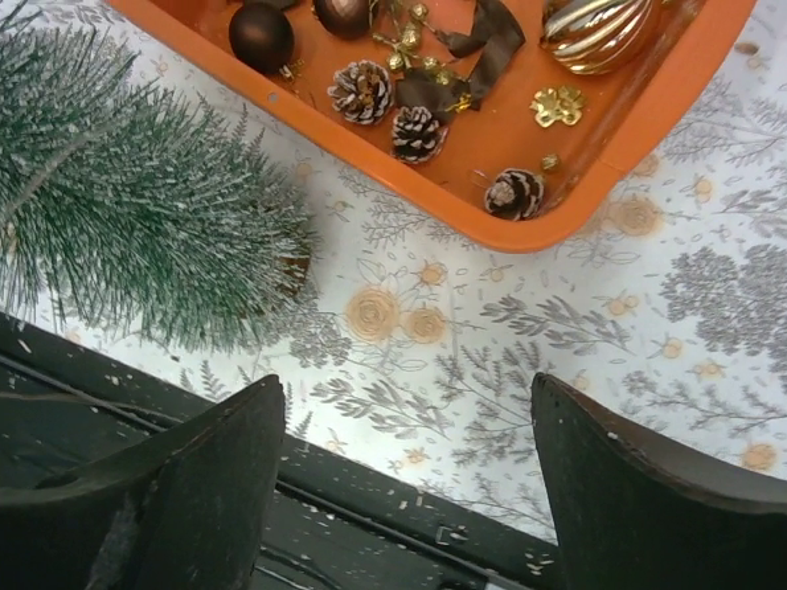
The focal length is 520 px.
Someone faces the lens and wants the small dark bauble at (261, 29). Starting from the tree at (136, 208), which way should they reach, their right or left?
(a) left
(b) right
(a) left
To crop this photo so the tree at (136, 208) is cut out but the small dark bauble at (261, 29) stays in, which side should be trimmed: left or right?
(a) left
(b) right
(a) left
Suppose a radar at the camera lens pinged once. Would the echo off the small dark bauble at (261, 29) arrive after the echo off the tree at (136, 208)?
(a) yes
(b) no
(a) yes
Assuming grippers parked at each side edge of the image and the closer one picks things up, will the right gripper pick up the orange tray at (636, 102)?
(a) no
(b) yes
(b) yes
